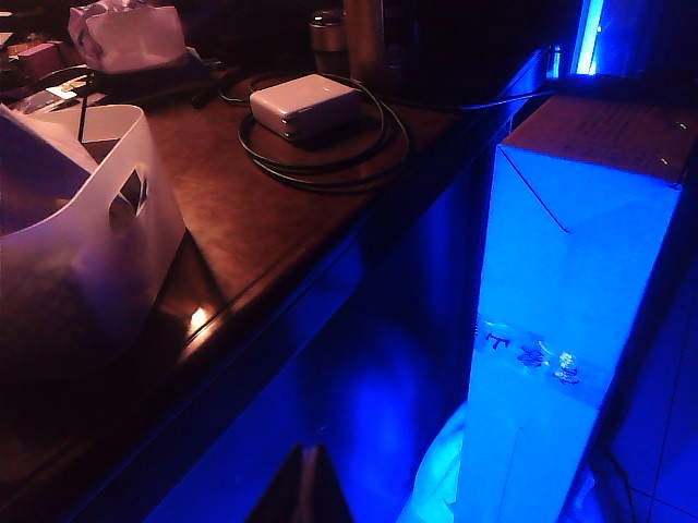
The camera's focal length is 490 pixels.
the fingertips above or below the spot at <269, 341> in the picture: Below.
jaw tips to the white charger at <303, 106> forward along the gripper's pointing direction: 38.4cm.
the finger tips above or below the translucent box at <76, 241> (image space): Below.
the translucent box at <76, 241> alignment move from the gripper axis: 11.4cm to the left, 2.4cm down.
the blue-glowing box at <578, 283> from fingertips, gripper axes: 16.8cm to the right, 12.4cm down, 24.4cm forward.
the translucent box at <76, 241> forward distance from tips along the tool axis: 12.4cm.
